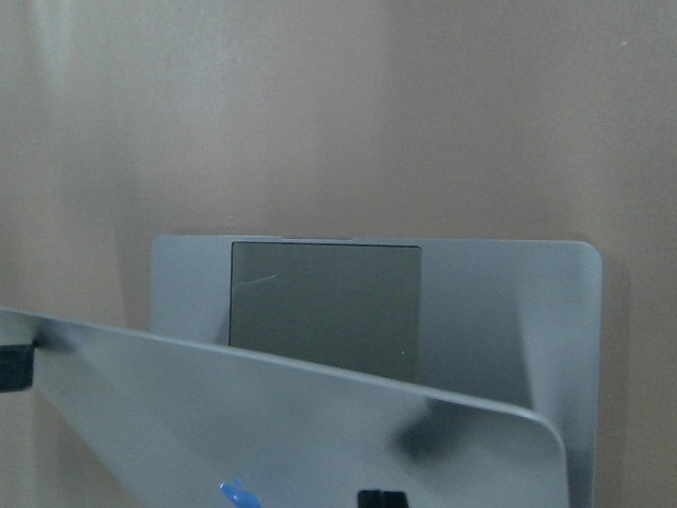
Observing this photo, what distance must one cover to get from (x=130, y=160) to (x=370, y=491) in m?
0.340

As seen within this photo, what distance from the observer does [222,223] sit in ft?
1.132

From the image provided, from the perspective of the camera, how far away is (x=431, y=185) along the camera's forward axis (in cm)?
26.4

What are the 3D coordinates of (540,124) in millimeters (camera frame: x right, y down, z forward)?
(97, -62, 236)

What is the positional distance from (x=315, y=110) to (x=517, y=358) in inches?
7.28

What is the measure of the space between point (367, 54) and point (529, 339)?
0.594 feet

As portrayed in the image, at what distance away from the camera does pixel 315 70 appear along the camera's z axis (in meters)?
0.304

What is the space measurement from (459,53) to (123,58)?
289 mm

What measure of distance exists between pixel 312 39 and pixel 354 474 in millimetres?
252

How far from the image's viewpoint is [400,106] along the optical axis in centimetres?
27.4

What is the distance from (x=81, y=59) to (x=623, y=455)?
1.616 feet

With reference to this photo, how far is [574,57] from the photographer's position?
8.99 inches

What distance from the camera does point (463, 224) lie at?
25.5 cm

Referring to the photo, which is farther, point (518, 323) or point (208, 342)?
point (208, 342)

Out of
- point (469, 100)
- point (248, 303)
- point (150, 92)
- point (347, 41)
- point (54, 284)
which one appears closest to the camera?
point (469, 100)

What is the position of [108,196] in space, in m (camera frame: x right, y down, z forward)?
(-0.196, -0.047, 0.413)

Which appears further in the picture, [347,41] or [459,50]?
[347,41]

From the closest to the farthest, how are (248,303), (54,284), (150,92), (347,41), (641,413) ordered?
1. (641,413)
2. (347,41)
3. (248,303)
4. (150,92)
5. (54,284)

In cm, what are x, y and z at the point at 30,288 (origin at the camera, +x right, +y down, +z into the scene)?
(-30.3, 3.5, 47.8)

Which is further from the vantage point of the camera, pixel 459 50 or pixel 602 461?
pixel 459 50

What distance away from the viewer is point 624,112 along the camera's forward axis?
21.8cm

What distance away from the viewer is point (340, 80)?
0.295 m

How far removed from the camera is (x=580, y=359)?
0.220 meters
